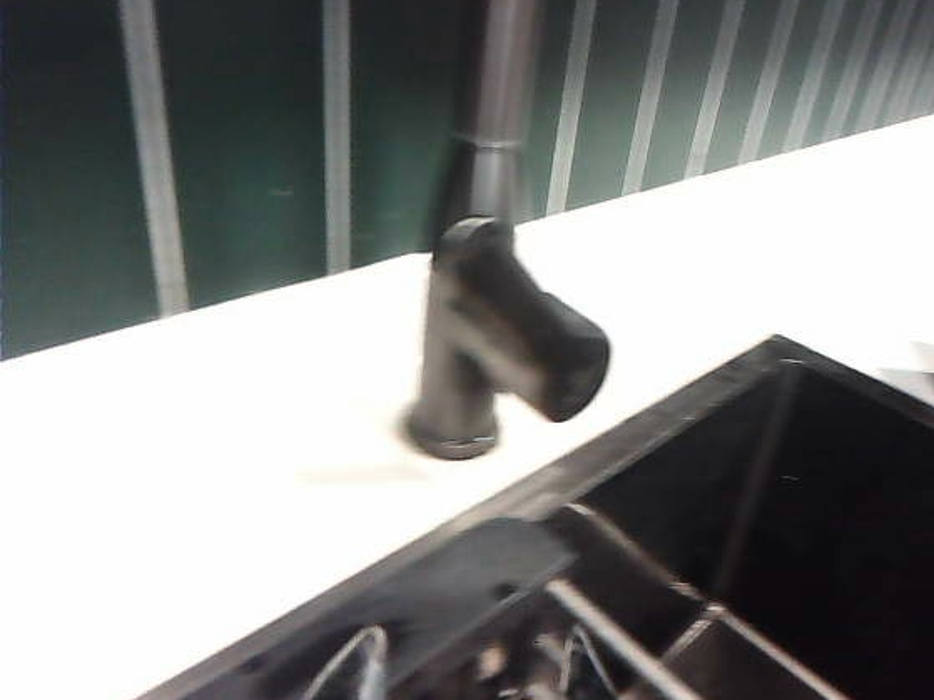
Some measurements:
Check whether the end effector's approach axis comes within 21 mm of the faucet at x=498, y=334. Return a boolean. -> false
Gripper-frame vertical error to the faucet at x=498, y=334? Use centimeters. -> It's 4.1 cm down in the gripper's frame.
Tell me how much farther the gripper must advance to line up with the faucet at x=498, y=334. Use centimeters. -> Looks like 16.8 cm.
